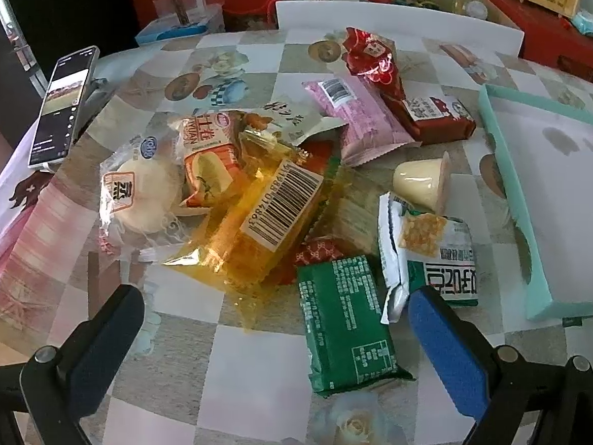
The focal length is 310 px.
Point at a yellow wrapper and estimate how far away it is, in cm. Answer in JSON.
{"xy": [272, 220], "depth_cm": 15.9}
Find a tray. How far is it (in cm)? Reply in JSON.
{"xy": [505, 175], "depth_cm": 20.5}
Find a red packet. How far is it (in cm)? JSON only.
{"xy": [317, 251], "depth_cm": 17.7}
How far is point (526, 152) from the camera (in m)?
0.23
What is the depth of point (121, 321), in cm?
8.7
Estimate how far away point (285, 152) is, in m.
0.18
